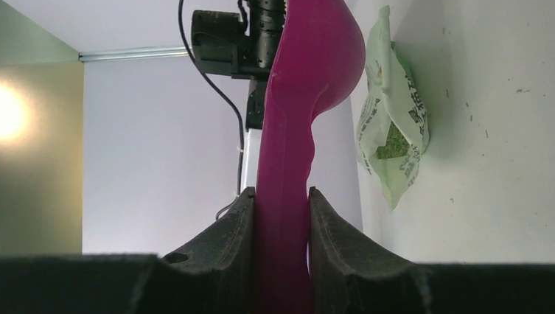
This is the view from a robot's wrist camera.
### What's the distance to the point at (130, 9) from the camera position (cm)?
Depth: 89.6 centimeters.

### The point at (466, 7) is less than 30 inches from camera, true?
Yes

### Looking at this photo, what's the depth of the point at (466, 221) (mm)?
I'd estimate 395 millimeters.

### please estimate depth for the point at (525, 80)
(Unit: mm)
Depth: 282 millimeters.

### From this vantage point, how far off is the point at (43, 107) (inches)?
The depth is 55.3 inches.

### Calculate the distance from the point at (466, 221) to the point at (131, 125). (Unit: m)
I'd say 1.043 meters.

